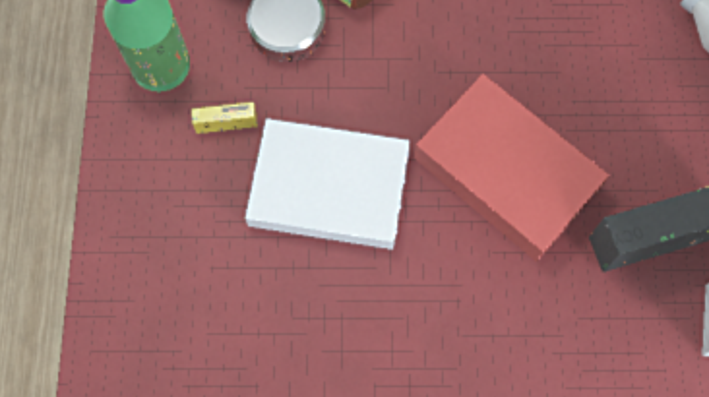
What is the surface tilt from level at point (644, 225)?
Around 0°.

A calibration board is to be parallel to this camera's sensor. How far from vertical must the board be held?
Around 74°.

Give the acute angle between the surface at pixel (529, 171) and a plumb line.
Around 90°.

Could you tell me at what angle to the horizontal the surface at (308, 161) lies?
Around 0°.

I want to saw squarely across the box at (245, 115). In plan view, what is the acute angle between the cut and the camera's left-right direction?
Around 85°.

